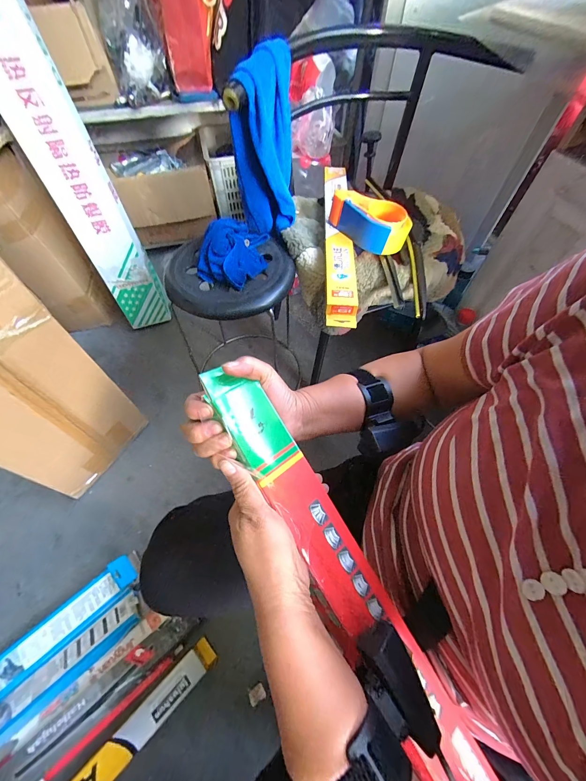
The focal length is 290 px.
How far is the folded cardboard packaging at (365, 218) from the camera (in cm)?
59.4
